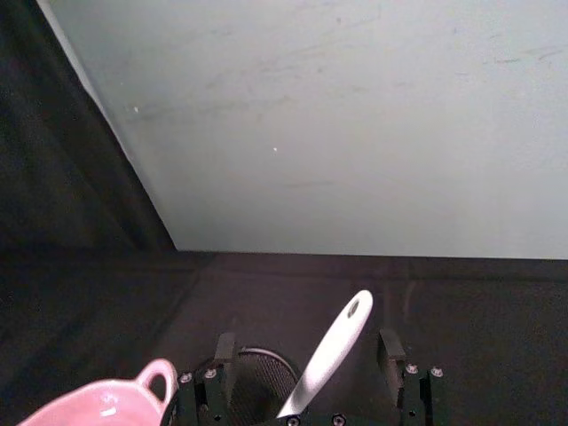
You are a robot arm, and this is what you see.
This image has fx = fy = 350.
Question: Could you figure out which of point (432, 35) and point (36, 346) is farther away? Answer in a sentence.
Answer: Point (432, 35) is the more distant one.

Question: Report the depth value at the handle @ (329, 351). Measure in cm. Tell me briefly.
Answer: Close to 16.0 centimeters.

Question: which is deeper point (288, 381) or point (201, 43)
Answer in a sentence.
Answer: Point (201, 43) is further away.

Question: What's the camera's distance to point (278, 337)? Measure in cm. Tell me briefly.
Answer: Depth: 37.2 centimeters.

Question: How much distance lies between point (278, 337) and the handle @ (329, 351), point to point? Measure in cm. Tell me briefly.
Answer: About 22.4 centimeters, straight-line.

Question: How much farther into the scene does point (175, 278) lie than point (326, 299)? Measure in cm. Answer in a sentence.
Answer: Point (175, 278) sits 10.9 centimeters further back.

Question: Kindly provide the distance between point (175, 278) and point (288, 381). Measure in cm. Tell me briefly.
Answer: 32.7 centimeters

